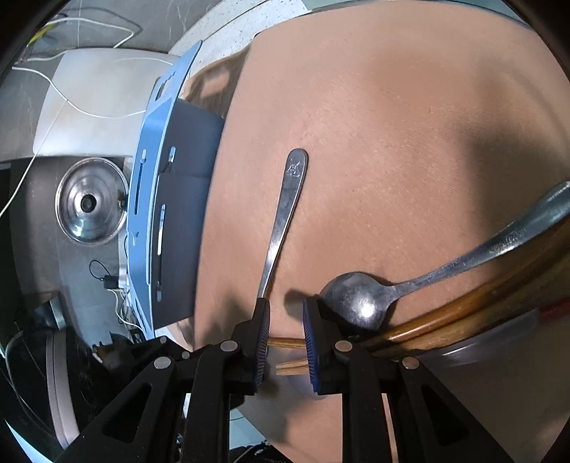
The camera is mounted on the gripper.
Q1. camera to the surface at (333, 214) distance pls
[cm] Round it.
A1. 11 centimetres

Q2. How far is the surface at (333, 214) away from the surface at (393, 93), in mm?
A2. 75 millimetres

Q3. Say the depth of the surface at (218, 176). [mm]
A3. 190 millimetres

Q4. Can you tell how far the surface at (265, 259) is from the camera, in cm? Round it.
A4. 15 centimetres

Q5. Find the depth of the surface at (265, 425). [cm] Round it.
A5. 17 centimetres

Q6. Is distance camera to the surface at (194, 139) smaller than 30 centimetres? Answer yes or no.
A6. Yes

